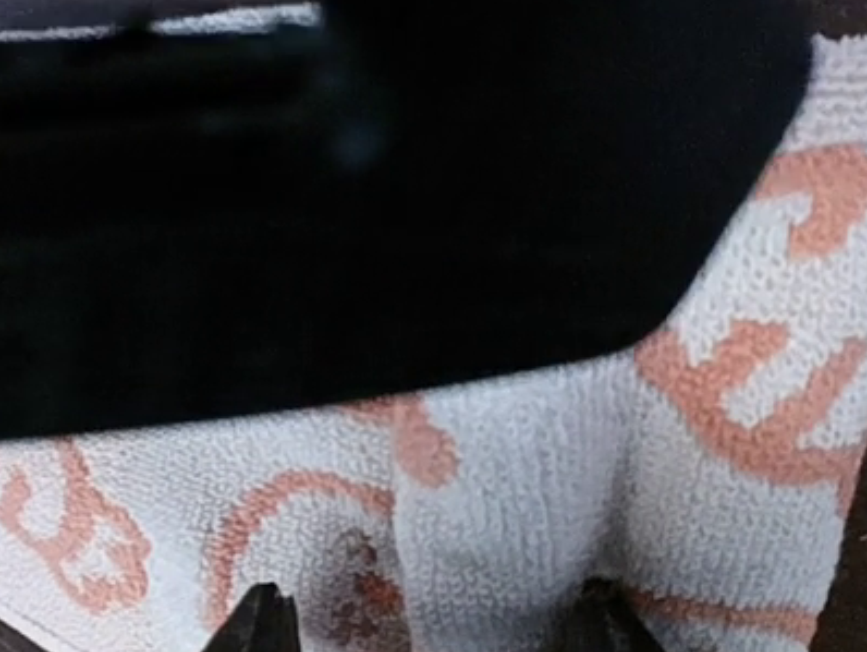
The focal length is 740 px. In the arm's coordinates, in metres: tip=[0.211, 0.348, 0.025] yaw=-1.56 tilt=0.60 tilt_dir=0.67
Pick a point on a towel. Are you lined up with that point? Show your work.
Towel: at (434, 522)
Where the gripper would land, going straight down: (430, 618)
Offset right in the picture ≈ 0.006 m
Offset up in the picture ≈ 0.019 m
Picture right, in the arm's axes = (cos(yaw), sin(yaw)) = (cos(-1.56), sin(-1.56)) = (0.011, -1.000)
Picture up, in the arm's axes = (-sin(yaw), cos(yaw)) = (1.000, 0.011)
Move = offset right × picture right + offset up × picture up = 0.006 × (0.011, -1.000) + 0.019 × (1.000, 0.011) = (0.019, -0.006) m
New position = tip + move = (0.211, 0.348) + (0.019, -0.006) = (0.230, 0.342) m
Length of the move = √(0.019² + (-0.006)²) = 0.01992 m
Lined up (within 0.02 m)? 0.01992 < 0.02, so yes
